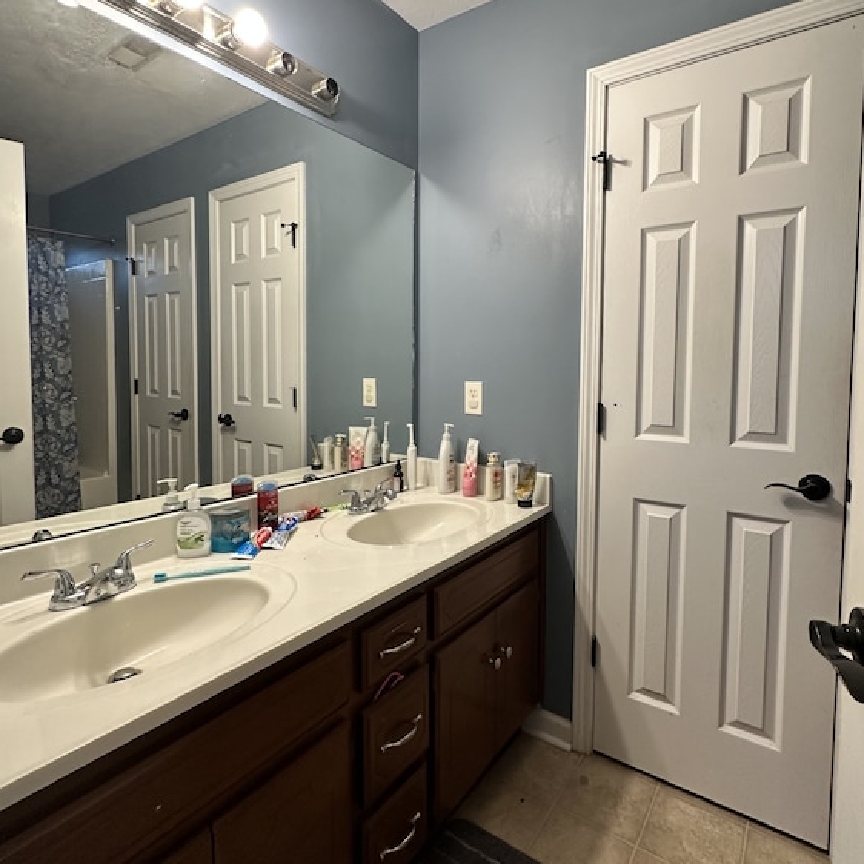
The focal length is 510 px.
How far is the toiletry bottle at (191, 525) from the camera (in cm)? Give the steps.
Edges: (193, 484), (193, 558)
Actual size across the view ≈ 17.9 cm
Apparent size = 558 − 484 = 74 px
Depth = focal length × actual size / apparent size = 510 × 17.9 / 74 = 123.4 cm
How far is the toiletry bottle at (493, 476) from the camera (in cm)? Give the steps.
Edges: (494, 451), (493, 501)
Actual size across the view ≈ 17.3 cm
Apparent size = √((494 − 493)² + (501 − 451)²) = 50 px
Depth = focal length × actual size / apparent size = 510 × 17.3 / 50 = 176.5 cm
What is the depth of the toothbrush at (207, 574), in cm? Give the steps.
Edges: (152, 579), (250, 567)
Actual size across the view ≈ 21.8 cm
Apparent size = √((250 − 152)² + (579 − 567)²) = 99 px
Depth = focal length × actual size / apparent size = 510 × 21.8 / 99 = 112.3 cm
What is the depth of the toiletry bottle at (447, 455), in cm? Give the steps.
Edges: (446, 424), (446, 494)
Actual size across the view ≈ 25.2 cm
Apparent size = 494 − 424 = 70 px
Depth = focal length × actual size / apparent size = 510 × 25.2 / 70 = 183.6 cm
